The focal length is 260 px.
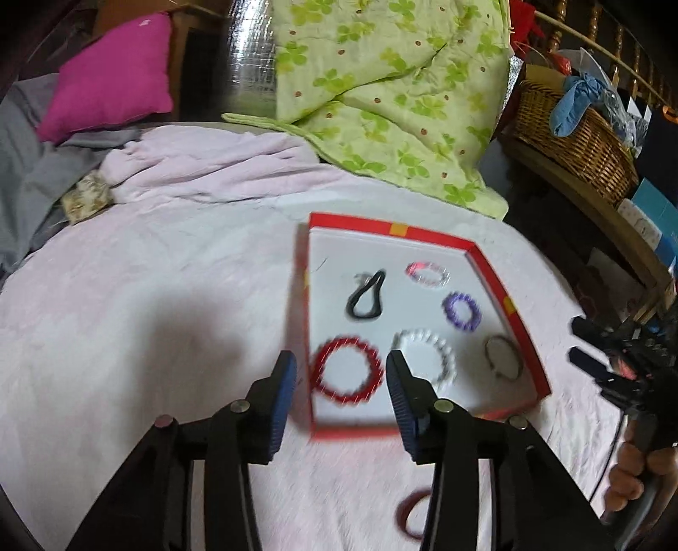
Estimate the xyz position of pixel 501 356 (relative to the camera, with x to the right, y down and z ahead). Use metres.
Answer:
(0.185, 0.075, 0.249)

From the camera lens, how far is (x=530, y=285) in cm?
39.8

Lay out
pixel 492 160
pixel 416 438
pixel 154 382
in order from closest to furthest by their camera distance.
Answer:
pixel 416 438, pixel 154 382, pixel 492 160

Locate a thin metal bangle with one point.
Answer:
[503, 356]

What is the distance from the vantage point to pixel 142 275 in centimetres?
22.7

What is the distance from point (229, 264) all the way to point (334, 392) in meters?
0.177

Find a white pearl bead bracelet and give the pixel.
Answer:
(426, 354)

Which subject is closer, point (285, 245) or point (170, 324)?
point (170, 324)

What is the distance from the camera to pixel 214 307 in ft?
0.740

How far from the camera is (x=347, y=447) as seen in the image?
0.169 m

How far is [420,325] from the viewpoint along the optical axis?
0.846 feet

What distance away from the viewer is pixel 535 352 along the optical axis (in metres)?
0.236

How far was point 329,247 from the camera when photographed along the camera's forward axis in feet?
1.032

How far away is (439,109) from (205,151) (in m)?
0.667

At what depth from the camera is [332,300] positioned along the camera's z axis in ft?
0.841

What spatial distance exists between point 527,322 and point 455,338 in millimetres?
172

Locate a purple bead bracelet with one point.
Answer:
[462,312]

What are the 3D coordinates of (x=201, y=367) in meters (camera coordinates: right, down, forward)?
(-0.111, 0.062, 0.183)

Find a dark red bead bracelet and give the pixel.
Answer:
(348,375)

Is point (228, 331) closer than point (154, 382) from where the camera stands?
No

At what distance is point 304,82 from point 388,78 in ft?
0.815
